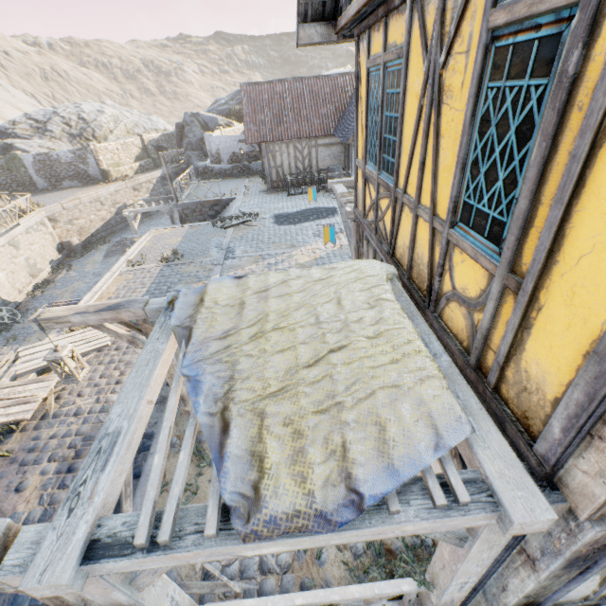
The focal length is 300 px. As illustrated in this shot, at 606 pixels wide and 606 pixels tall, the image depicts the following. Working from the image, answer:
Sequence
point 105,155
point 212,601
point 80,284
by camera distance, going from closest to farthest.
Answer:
point 212,601 < point 80,284 < point 105,155

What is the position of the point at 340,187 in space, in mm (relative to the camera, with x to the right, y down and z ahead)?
(1065, -3275, 8625)

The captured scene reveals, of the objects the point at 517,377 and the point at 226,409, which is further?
the point at 226,409

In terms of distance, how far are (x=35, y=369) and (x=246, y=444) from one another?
806 cm

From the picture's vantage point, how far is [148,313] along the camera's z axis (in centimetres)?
409

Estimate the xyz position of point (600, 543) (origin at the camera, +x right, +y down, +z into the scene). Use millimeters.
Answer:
(1775, 1430, 1806)

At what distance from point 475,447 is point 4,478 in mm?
7573

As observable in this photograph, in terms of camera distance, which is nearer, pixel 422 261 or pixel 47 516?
pixel 422 261

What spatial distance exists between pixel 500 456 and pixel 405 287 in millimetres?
2237

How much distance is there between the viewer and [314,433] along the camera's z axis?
2.18 meters

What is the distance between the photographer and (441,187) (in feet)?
9.17

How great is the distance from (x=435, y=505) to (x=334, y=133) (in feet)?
65.1

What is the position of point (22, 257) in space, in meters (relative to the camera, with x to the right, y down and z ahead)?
(-17.01, -2.78, 18.36)

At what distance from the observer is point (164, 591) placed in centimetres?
264

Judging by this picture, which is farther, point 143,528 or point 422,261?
point 422,261

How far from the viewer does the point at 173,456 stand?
17.8ft

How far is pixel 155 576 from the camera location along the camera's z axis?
214 cm

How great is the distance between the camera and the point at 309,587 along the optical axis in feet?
12.6

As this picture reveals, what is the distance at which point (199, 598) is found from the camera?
3836 millimetres

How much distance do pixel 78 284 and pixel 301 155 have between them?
16.1 meters

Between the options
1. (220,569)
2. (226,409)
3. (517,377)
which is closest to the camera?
(517,377)

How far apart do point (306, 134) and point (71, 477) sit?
19330 mm

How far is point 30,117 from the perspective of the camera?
109 feet
